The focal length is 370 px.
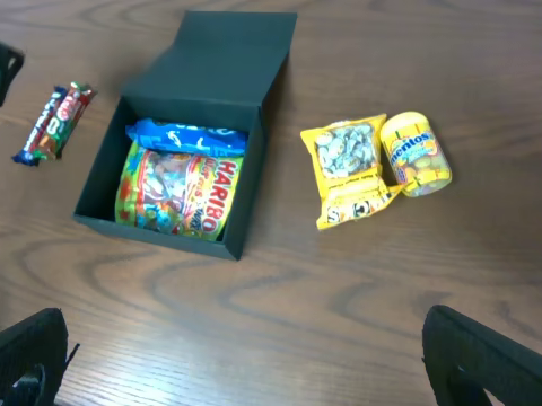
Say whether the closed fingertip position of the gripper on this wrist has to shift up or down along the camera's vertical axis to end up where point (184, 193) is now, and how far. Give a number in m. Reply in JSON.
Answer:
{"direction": "up", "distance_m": 0.047}

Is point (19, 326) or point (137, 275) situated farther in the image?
point (137, 275)

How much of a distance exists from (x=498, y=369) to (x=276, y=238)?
15.77 inches

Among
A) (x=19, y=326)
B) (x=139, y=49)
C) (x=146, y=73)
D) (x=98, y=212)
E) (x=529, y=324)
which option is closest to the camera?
(x=19, y=326)

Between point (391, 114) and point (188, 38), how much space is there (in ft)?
1.17

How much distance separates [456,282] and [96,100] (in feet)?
1.91

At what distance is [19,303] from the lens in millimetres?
470

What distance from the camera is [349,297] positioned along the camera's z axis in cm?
43.5

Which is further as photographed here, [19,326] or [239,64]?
[239,64]

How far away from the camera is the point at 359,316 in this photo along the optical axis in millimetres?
426

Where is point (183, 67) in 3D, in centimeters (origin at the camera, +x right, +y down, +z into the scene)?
(-13.2, -20.4, 53.9)

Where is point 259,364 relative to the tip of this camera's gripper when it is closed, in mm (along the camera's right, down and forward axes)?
(-6, 150, 322)

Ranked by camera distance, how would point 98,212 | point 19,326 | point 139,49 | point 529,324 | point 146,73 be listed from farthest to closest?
point 139,49, point 146,73, point 98,212, point 529,324, point 19,326

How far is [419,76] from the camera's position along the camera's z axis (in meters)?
0.54

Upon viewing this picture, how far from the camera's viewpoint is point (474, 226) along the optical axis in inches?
17.75

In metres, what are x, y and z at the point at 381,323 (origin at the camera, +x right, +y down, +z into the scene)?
(0.122, 0.135, 0.422)

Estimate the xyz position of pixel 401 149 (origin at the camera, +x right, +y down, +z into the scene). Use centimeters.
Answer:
(15.1, -6.3, 44.1)

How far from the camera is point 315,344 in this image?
420mm

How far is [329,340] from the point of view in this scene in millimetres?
420

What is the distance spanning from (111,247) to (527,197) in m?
0.53

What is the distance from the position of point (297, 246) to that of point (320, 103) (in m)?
0.21

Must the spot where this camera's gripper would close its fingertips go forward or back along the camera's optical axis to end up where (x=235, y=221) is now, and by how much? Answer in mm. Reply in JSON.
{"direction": "forward", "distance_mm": 323}

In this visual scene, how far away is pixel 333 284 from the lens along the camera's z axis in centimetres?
44.2

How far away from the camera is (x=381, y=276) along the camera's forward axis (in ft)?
1.44

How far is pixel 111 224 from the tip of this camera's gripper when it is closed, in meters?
0.36

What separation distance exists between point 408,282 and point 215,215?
24.2 centimetres
